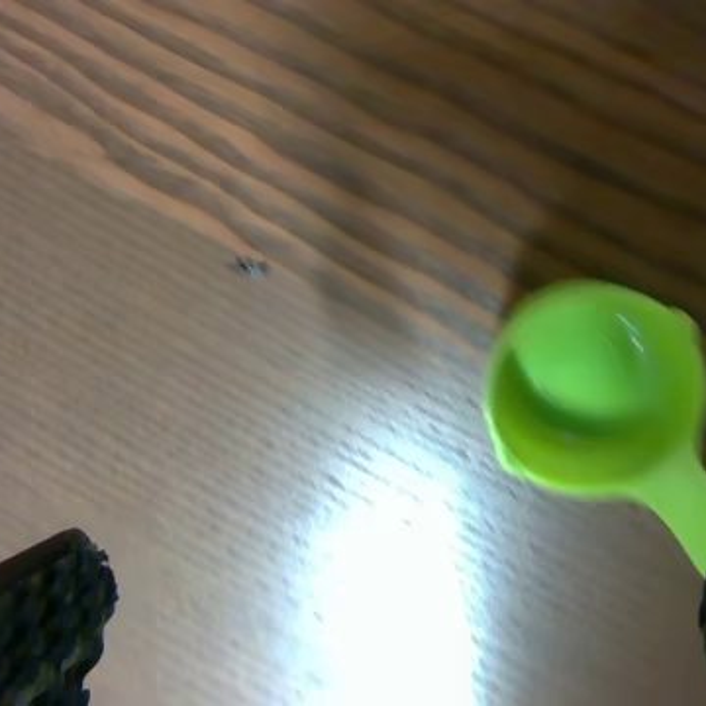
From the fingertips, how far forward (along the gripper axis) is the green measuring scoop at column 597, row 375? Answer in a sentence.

That'd be 2.1 inches.

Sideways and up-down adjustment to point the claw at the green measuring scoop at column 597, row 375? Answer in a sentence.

Translate 1.6 inches to the right and 0.2 inches up.

